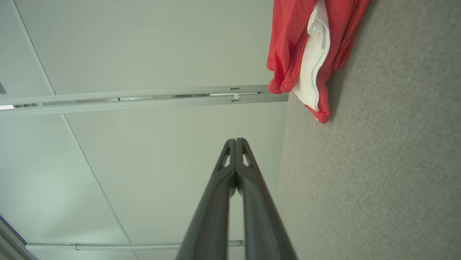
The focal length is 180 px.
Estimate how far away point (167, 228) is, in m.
0.846
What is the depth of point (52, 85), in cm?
53.6
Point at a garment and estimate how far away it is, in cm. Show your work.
Location: (316, 49)
Endpoints: (303, 52), (326, 56)
Size in the image = sqrt((326 - 303)**2 + (56 - 52)**2) = 23 px
Real size ~ 2.5 cm
Depth = focal length * real size / size in the image = 180 * 2.5 / 23 = 19.6 cm
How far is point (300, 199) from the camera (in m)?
0.282
